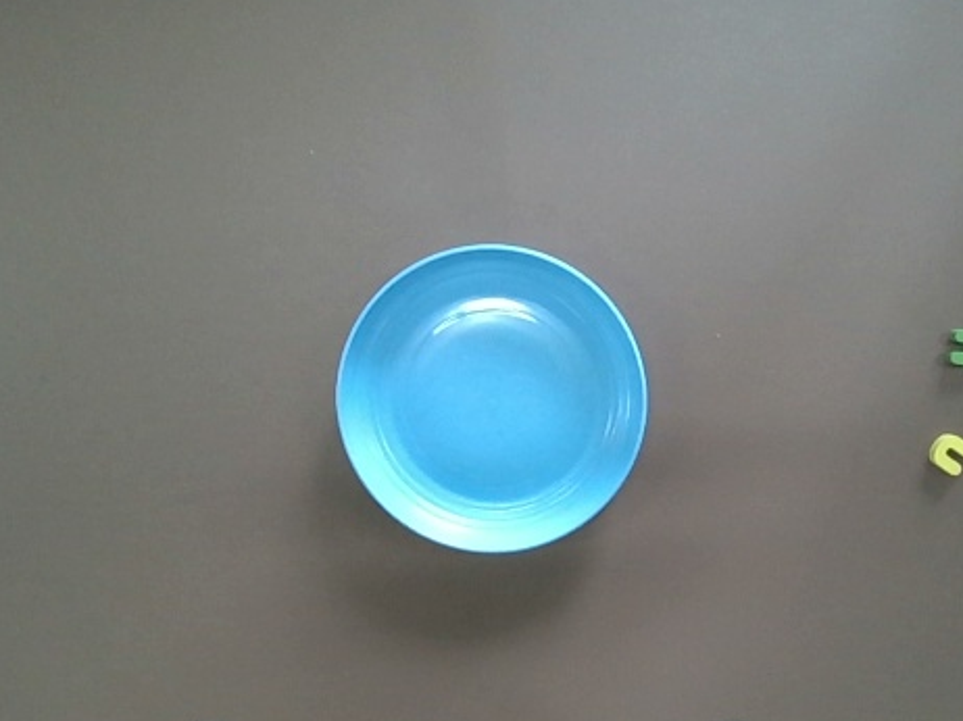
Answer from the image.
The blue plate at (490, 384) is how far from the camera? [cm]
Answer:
~53.1 cm
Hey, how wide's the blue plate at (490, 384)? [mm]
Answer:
~196 mm
